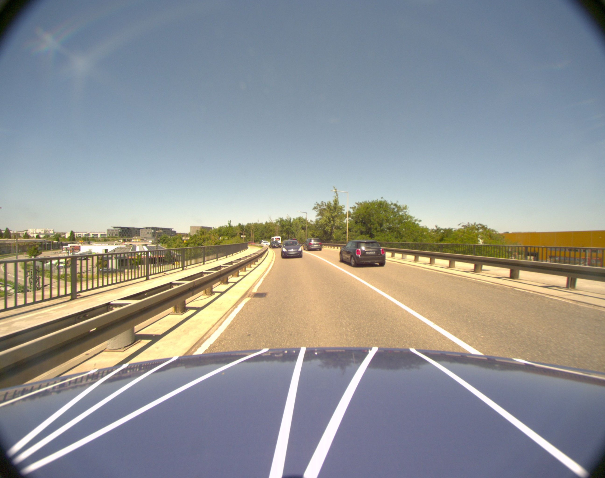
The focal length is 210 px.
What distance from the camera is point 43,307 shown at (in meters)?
4.24

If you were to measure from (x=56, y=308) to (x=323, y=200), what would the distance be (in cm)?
4295

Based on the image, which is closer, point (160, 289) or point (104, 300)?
point (104, 300)

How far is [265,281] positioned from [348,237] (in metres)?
25.7

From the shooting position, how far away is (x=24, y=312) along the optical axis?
4.19 m

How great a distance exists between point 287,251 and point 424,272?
33.1 ft

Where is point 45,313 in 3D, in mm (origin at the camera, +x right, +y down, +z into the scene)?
(-5294, 1481, 4355)

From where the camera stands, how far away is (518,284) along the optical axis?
6.58 m

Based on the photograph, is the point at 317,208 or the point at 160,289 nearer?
the point at 160,289

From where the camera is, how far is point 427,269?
33.1 ft

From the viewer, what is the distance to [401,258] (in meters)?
14.0

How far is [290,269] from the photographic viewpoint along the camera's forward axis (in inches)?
460

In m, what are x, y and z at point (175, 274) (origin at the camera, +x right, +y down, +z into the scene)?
(-5.47, 1.43, 9.07)

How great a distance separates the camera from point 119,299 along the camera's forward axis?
5394 mm

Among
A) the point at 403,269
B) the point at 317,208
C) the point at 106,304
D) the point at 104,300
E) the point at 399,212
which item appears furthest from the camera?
the point at 317,208

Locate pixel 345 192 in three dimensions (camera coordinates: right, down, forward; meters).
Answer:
(6.37, -7.35, 32.07)

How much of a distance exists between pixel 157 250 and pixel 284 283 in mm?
24361

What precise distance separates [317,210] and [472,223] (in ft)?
99.7

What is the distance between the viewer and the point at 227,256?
16.7 metres

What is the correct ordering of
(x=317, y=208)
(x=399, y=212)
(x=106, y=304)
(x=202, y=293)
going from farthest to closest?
(x=317, y=208)
(x=399, y=212)
(x=106, y=304)
(x=202, y=293)

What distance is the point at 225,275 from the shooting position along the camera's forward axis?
584cm

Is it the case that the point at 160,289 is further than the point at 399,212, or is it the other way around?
the point at 399,212

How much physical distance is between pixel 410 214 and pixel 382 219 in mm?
5742
